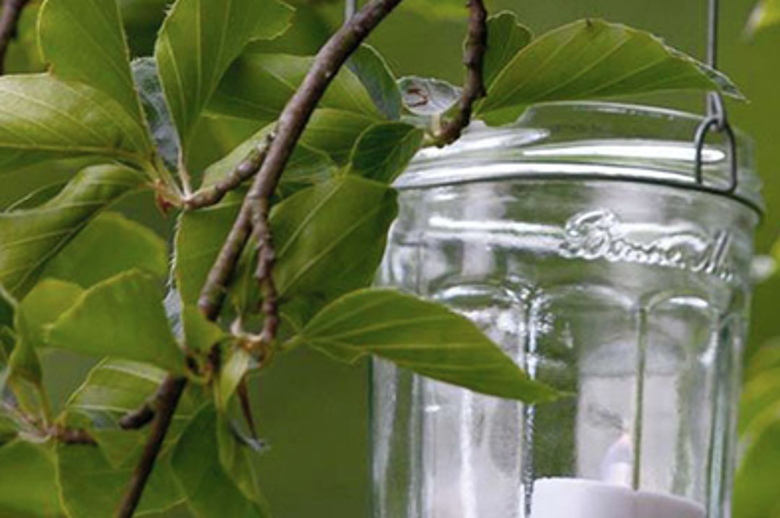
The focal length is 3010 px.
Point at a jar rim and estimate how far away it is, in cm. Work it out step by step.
Pixel: (594, 153)
Endpoints: (424, 149), (753, 153)
Size in the image = √((753 - 424)² + (153 - 149)²) = 329 px
True size ≈ 7.2 cm
Distance from the camera = focal length × true size / size in the image = 3010 × 7.2 / 329 = 65.9 cm
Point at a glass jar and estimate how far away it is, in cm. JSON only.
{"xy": [614, 364], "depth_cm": 66.0}
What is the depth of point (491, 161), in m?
0.65
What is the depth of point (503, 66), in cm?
57.0
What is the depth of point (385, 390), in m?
0.66
